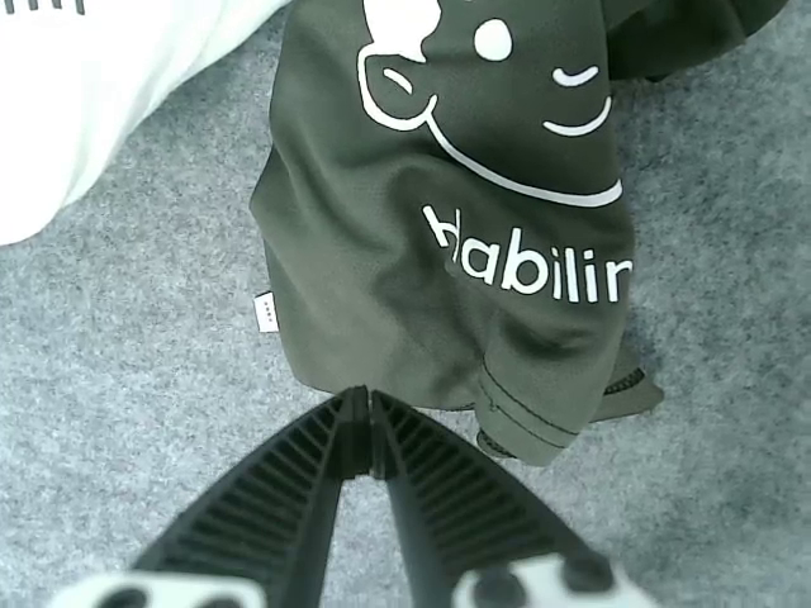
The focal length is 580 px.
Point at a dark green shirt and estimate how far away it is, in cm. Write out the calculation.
Location: (444, 190)
Endpoints: (268, 113), (632, 225)
Size in the image = sqrt((632 - 268)**2 + (225 - 113)**2) = 381 px
Physical size ~ 10.4 cm
Distance from the camera = focal length * physical size / size in the image = 580 * 10.4 / 381 = 15.8 cm
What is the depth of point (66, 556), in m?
0.211
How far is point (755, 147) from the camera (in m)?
0.174
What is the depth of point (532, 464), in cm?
17.8
